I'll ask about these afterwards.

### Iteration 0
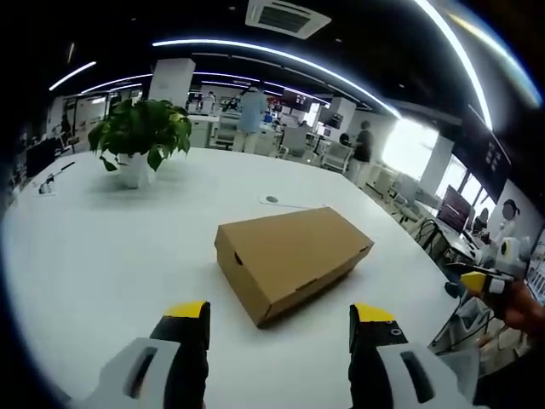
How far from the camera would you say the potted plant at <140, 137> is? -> 32.6 cm
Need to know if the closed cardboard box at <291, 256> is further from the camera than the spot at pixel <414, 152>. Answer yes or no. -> No
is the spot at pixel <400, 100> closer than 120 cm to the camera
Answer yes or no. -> No

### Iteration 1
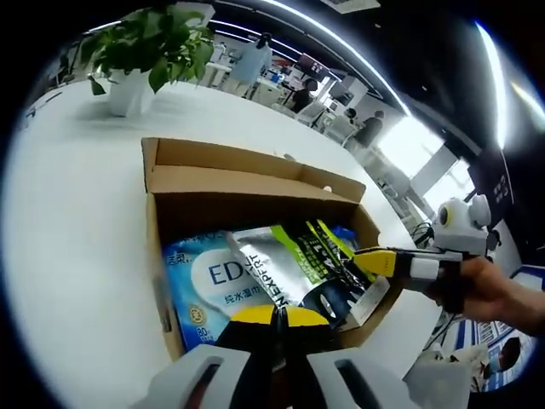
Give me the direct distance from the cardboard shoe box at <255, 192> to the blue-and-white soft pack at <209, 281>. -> 8.9 cm
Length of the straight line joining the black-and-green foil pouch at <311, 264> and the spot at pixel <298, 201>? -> 7.1 cm
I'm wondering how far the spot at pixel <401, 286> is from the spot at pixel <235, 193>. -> 23.5 cm

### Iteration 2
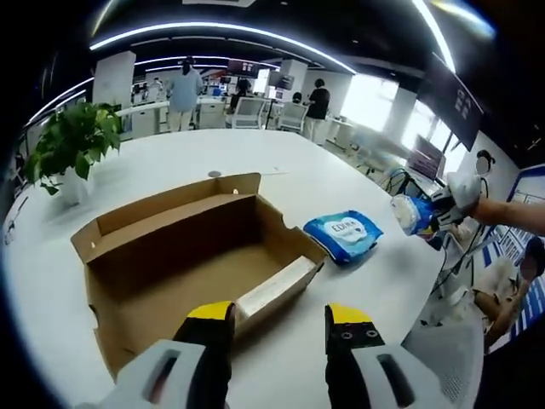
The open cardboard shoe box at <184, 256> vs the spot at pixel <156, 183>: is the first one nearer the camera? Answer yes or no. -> Yes
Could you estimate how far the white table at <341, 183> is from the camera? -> 63.6 cm
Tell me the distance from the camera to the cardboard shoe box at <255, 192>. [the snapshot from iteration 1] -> 16.1 cm
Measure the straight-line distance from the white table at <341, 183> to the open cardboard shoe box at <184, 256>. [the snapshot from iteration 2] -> 57.6 cm

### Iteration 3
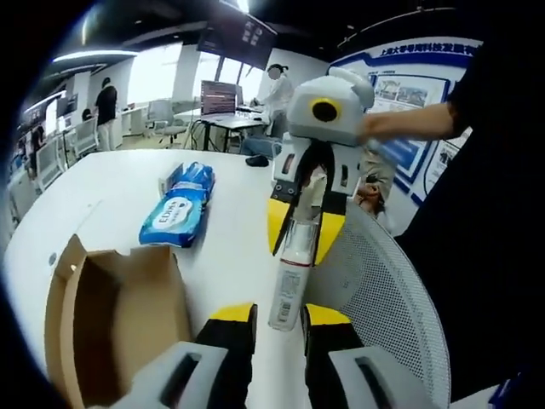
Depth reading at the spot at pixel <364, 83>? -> 12.2 cm
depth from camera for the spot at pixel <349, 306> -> 24.4 cm
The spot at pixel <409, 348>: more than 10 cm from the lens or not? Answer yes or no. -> Yes
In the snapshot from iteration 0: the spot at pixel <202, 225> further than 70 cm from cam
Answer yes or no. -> No
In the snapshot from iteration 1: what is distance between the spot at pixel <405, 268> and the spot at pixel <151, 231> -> 22.1 cm

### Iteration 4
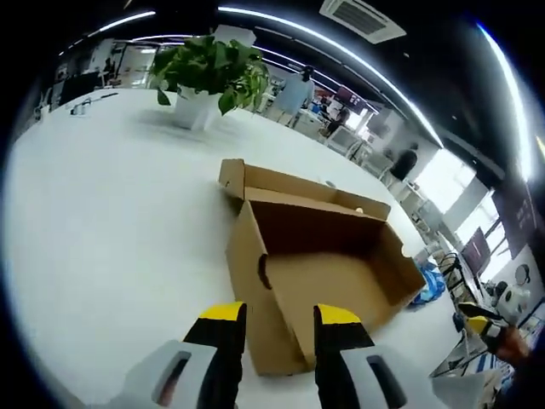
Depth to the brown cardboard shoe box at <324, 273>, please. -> 26.6 cm
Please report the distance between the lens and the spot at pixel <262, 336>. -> 11.6 cm
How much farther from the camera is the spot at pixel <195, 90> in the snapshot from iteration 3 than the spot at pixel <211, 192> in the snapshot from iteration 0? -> 241.6 cm
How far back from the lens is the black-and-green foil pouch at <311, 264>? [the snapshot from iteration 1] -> 15.9 cm
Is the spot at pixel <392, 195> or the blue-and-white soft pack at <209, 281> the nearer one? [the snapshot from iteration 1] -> The blue-and-white soft pack at <209, 281>
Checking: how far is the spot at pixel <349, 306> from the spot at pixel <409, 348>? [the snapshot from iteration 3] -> 12.3 cm
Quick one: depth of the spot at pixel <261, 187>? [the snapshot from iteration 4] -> 33.4 cm
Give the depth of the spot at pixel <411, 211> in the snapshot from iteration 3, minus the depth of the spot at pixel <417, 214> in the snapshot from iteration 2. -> 78.5 cm
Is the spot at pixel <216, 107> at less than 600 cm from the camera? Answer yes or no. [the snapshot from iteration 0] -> Yes
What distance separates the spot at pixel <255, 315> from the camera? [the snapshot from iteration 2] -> 17.5 cm
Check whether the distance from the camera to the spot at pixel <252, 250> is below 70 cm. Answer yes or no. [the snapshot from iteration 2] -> Yes
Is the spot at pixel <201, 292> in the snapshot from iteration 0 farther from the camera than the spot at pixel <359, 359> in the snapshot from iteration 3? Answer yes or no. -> Yes
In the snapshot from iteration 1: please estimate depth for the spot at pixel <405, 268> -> 15.0 cm
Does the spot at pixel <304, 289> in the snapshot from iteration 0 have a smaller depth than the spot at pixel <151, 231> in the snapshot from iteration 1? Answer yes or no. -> No
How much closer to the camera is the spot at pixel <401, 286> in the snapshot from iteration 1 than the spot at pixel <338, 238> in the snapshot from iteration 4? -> 10.2 cm
